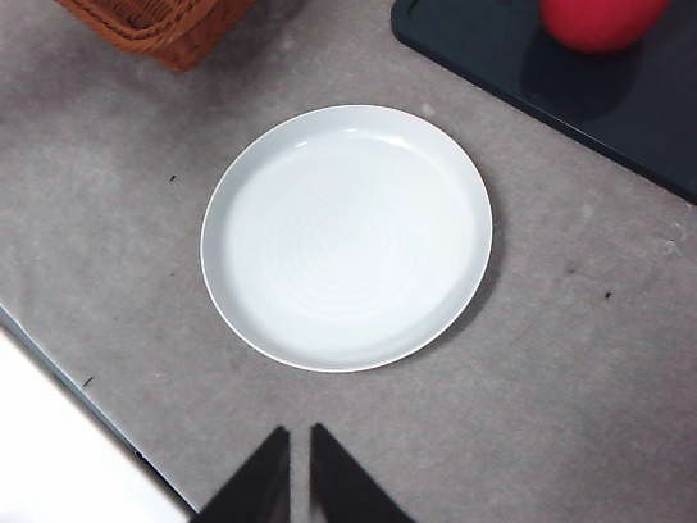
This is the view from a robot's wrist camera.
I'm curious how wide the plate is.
7.3 inches.

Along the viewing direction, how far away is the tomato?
13.5 inches.

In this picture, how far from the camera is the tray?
14.5 inches.

